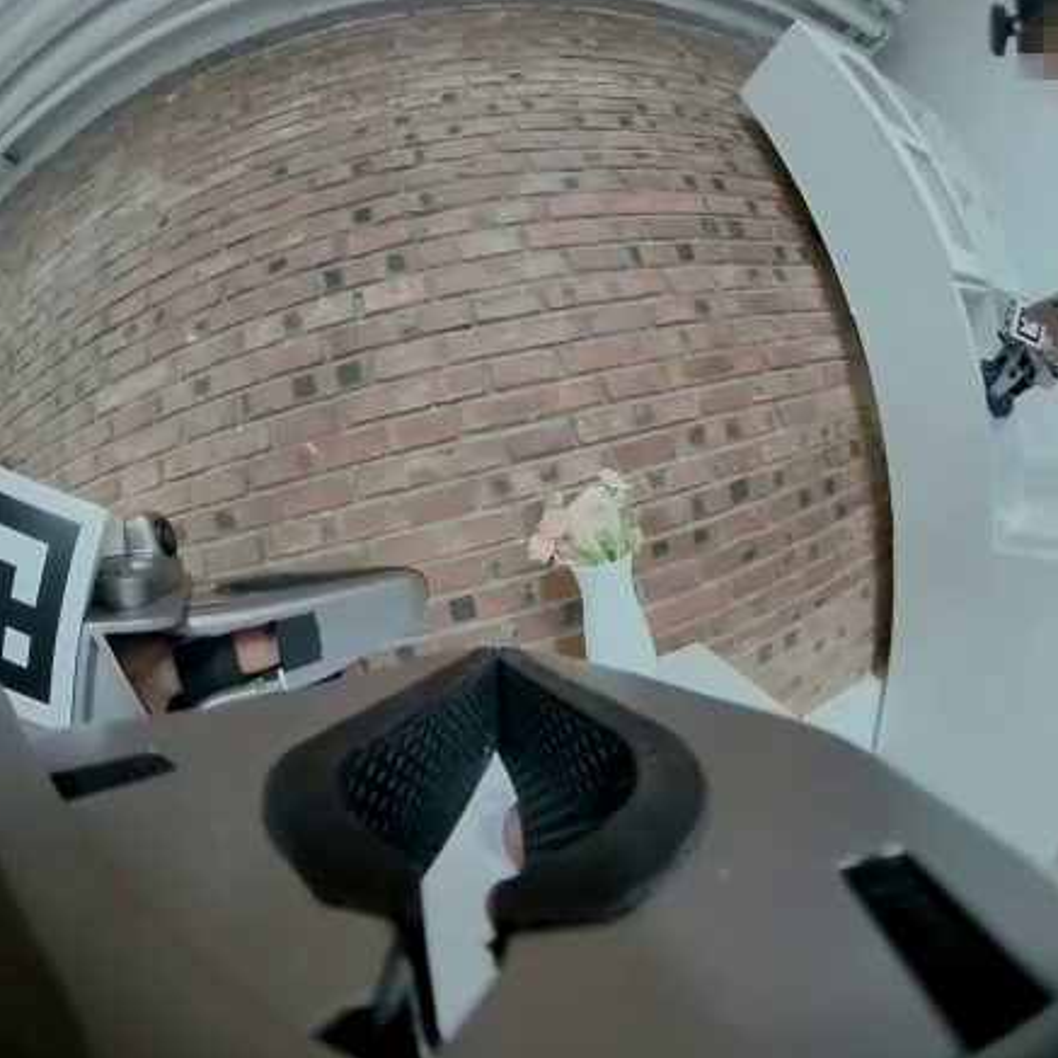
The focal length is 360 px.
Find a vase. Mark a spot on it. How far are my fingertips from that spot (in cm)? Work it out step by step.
Where the fingertips would meet: at (482, 649), depth: about 10.7 cm
Vase: at (616, 630), depth: about 42.0 cm
Forward = object depth - fingertip depth = 42.0 - 10.7 = 31.3 cm
Right of the fingertips: about 14.4 cm
Down from the fingertips: about 13.5 cm
Total distance = sqrt(forward^2 + right^2 + down^2) = sqrt(31.3^2 + 14.4^2 + 13.5^2) = 37.0 cm
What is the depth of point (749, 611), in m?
0.616
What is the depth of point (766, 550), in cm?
61.8
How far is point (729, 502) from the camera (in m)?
0.609
